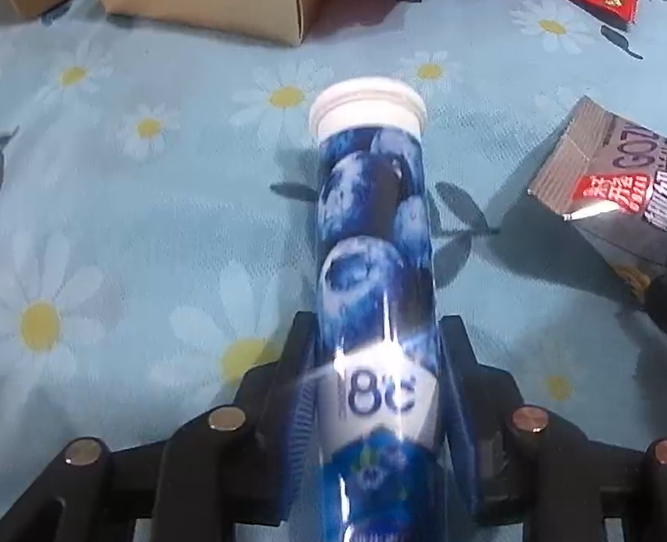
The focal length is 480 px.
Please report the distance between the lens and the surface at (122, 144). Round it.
6 inches.
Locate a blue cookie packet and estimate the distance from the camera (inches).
No blue cookie packet in view.
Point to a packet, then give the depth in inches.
(650, 192), 4 inches
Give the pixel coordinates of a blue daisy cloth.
(61, 174)
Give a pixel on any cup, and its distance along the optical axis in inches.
Not visible.
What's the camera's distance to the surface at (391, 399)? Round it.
4 inches.
